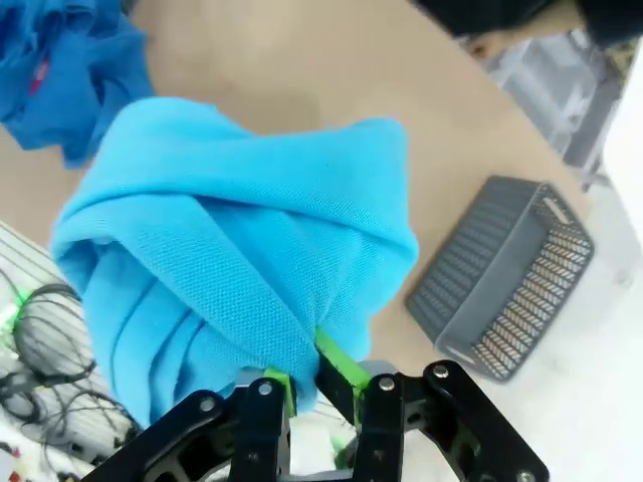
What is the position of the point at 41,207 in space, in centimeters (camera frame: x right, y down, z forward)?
(-41.1, -6.4, 42.2)

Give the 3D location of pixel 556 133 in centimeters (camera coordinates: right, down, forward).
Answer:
(116.8, -58.8, 149.4)

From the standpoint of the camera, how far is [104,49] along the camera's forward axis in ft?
0.939

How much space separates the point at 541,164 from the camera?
58.3 centimetres

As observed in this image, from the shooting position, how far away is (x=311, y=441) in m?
0.795

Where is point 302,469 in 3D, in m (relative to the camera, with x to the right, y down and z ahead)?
(-0.042, 0.486, 0.711)

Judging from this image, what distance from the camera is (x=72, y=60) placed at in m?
0.266

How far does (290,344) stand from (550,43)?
6.571 feet

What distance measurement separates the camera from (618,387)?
1.091 m

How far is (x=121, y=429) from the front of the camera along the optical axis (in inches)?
28.19

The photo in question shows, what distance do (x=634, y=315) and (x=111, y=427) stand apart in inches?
77.11

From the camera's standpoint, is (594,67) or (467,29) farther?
(594,67)

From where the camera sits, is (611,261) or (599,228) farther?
(599,228)

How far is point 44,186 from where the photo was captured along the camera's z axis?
1.360 feet

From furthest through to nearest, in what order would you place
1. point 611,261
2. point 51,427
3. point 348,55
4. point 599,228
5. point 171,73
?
1. point 599,228
2. point 611,261
3. point 51,427
4. point 348,55
5. point 171,73

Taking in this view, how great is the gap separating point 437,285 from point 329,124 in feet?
0.960

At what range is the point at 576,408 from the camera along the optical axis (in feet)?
4.004

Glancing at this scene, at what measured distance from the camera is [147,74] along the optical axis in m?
0.394

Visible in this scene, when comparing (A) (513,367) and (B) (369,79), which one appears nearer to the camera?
(B) (369,79)

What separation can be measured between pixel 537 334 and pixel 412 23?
555 mm

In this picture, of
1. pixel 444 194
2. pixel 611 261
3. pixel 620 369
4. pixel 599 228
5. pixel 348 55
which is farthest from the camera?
pixel 599 228

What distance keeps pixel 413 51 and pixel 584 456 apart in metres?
1.611

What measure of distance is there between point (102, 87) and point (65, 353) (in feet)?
1.951
